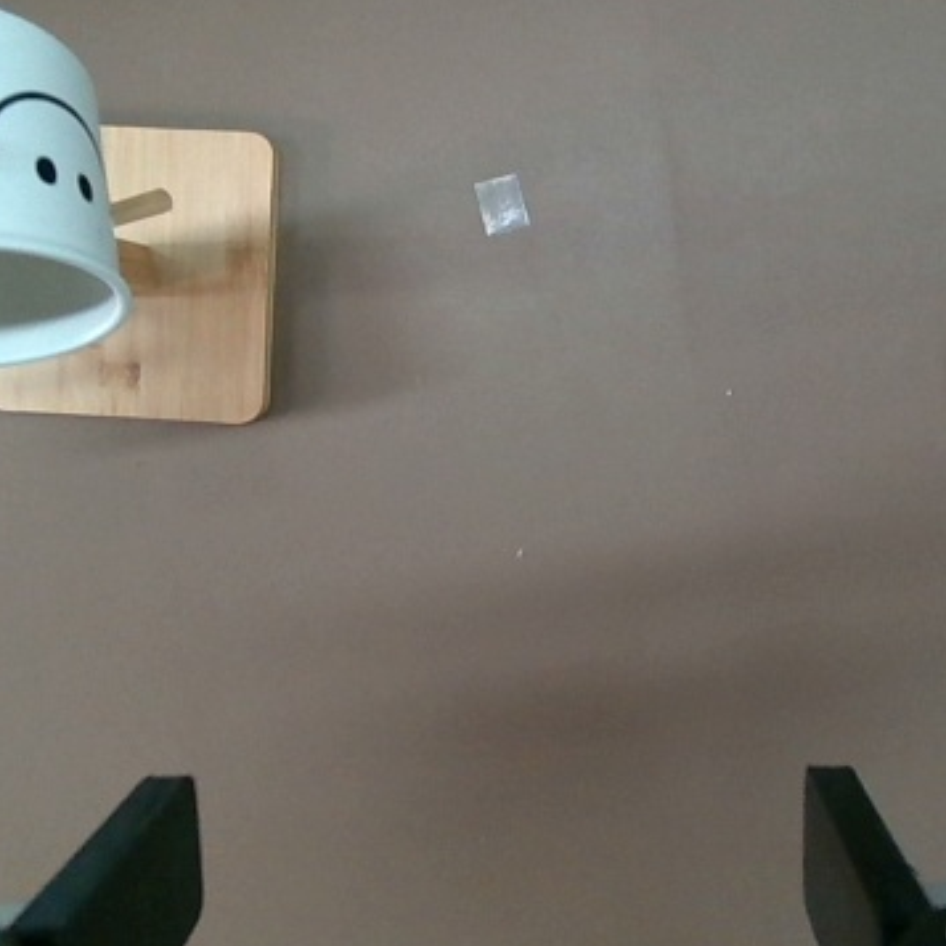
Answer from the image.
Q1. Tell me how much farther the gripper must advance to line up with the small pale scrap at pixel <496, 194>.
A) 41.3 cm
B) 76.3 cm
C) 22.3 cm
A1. A

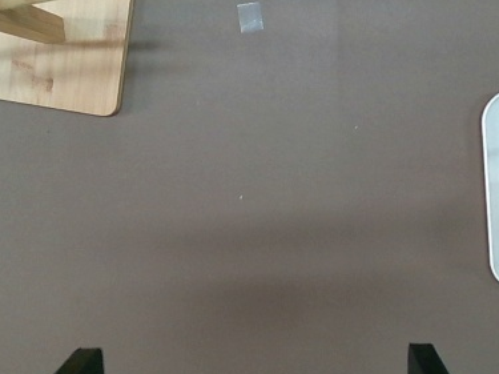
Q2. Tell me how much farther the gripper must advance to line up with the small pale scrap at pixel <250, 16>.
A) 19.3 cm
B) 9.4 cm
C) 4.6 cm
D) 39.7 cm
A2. D

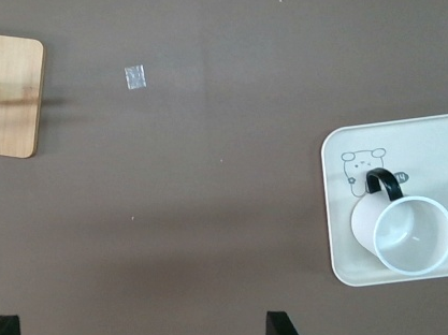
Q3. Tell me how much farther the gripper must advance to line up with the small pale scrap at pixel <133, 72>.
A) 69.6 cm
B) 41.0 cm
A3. B

